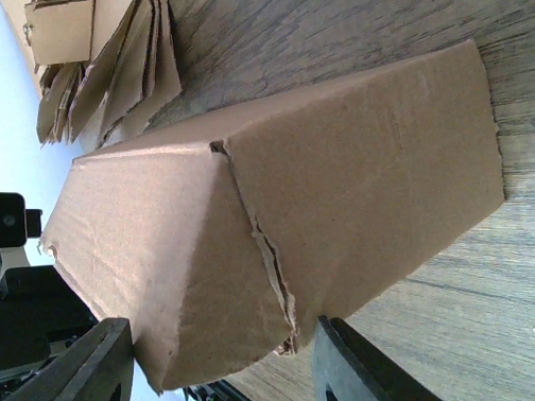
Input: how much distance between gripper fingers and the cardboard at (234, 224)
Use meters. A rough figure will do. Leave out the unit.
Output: 0.03
